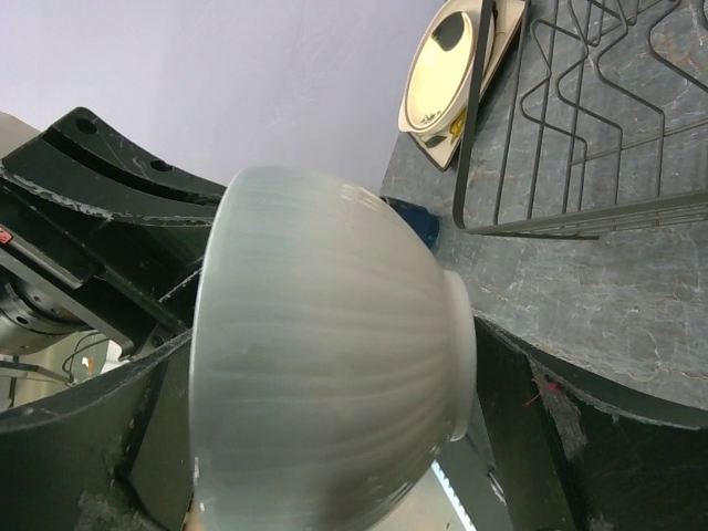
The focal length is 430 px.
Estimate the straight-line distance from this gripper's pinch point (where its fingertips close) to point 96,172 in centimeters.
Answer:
12.2

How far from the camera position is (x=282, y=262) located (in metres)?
0.093

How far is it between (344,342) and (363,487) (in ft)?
0.107

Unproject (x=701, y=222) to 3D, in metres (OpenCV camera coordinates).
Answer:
(0.224, -0.028, 0.274)

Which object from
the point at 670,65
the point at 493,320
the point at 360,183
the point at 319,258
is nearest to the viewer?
the point at 319,258

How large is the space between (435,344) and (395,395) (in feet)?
0.058

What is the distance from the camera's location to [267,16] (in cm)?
70.1

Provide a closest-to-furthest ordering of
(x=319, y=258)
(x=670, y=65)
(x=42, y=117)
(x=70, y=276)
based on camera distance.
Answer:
(x=319, y=258), (x=70, y=276), (x=670, y=65), (x=42, y=117)

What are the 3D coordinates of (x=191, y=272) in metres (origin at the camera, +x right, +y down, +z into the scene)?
(-0.070, 0.003, 0.190)

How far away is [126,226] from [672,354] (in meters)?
0.322

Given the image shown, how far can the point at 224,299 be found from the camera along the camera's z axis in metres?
0.088

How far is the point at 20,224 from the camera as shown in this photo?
0.513ft

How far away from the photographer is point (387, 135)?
0.824 m

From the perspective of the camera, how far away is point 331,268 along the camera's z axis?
0.096m

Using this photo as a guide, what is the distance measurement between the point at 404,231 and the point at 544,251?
0.317m

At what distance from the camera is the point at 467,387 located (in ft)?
0.376

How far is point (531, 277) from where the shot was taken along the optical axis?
1.314 ft

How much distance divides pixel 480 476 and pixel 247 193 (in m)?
0.397

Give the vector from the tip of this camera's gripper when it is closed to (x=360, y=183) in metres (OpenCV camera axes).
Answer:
(0.018, -0.184, 0.699)

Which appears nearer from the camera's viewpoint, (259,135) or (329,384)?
(329,384)

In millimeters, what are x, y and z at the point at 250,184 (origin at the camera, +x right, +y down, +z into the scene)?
(-25, -21, 108)

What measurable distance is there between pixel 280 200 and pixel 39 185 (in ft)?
0.352

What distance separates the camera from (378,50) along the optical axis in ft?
2.507

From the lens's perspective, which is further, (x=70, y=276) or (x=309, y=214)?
(x=70, y=276)

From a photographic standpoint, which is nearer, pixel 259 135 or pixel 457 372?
pixel 457 372

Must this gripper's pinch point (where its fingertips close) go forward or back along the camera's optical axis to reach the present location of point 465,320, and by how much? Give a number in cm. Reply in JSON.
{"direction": "back", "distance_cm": 3.1}

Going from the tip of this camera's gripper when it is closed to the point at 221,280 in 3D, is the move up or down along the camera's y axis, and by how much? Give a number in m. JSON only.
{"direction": "up", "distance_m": 0.018}
